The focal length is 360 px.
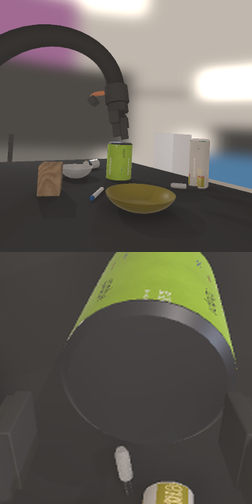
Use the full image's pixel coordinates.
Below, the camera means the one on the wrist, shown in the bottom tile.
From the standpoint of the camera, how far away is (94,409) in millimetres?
154

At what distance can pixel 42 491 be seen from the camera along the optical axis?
39.3 cm

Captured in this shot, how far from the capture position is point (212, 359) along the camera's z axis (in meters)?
0.13

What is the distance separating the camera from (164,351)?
0.434 ft
